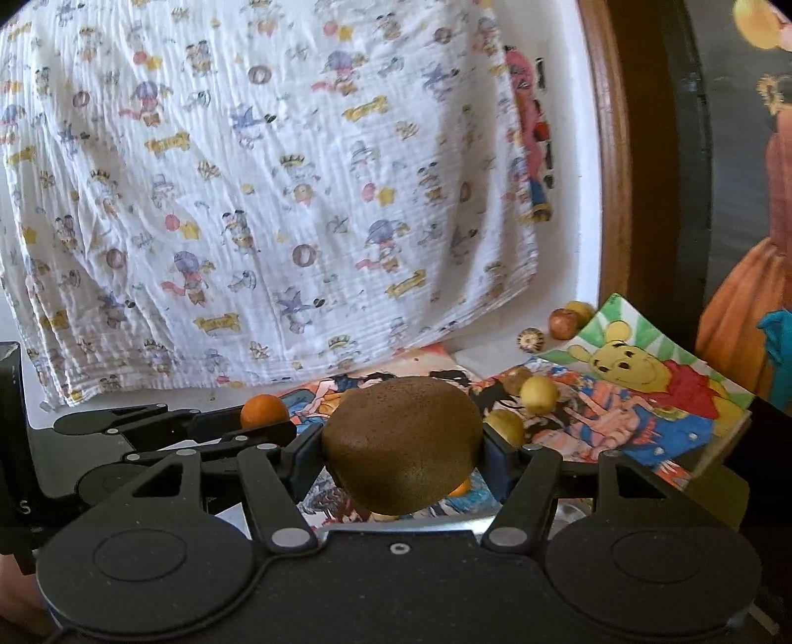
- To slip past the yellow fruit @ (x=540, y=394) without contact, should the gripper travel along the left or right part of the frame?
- Left
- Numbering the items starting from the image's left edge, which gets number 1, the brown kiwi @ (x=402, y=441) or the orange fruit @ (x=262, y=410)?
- The orange fruit
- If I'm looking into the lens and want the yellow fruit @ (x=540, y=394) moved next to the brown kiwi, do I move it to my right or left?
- Right
